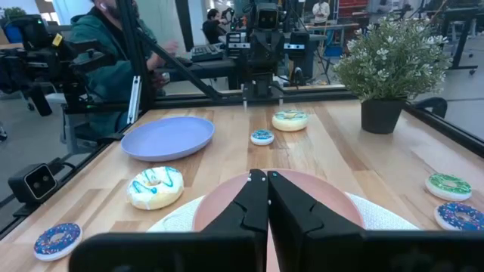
Dragging a cursor across the photo from the right edge to the left edge, which would it pass first, the blue-iced donut at (56, 242) or the cream donut at (155, 187)?

the cream donut

If the picture were gradually cropped from its right side, which of the cream donut at (155, 187) or the blue-iced donut at (56, 242) would survive longer?

the blue-iced donut

With y growing downward, would a filter keeping objects whose y is smaller than the y of the cream donut at (155, 187) keep the blue-iced donut at (56, 242)?

no

